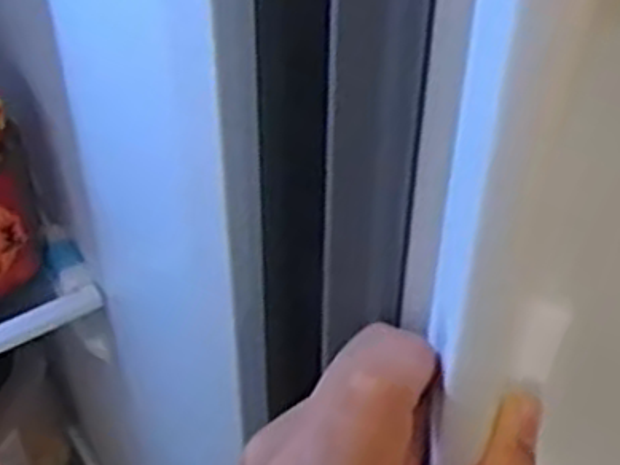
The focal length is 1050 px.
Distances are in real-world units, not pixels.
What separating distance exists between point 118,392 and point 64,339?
70 millimetres

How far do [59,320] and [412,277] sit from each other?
1.043ft

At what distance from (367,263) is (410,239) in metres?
0.016

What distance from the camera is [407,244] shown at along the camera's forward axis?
0.911 feet

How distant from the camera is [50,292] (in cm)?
55.9

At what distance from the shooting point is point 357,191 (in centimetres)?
27.1

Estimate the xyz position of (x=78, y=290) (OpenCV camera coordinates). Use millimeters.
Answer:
(-125, 31, 560)

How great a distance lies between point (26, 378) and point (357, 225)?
1.608 feet

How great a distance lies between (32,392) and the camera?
2.366 feet

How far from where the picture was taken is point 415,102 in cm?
24.6

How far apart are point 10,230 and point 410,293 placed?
29.6 cm

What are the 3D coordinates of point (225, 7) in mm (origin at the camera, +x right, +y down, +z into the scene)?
(-24, -63, 297)

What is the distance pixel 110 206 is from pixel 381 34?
453mm

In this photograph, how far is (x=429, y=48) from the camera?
23.5cm

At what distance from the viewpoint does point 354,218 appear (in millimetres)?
278

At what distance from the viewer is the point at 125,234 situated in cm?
68.1

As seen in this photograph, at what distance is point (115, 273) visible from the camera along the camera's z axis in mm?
690

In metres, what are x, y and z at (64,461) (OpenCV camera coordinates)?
(-0.192, 0.179, 0.802)
